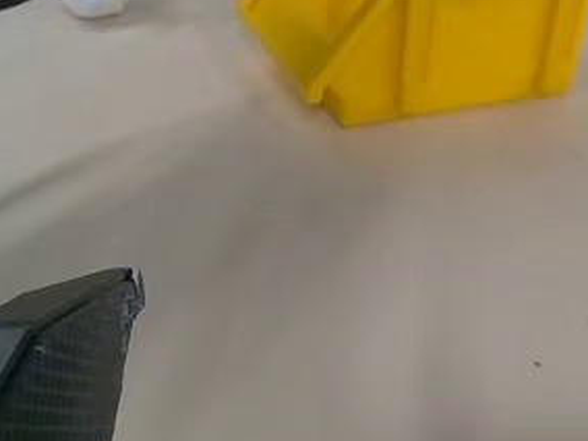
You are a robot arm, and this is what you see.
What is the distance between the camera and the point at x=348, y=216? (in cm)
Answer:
36.4cm
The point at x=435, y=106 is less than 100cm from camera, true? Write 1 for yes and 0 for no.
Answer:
1
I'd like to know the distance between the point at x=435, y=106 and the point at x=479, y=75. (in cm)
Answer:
3.0cm
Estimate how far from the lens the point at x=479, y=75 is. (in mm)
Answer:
442mm
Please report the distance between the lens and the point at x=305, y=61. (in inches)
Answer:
16.6in
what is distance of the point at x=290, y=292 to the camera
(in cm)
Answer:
32.1cm
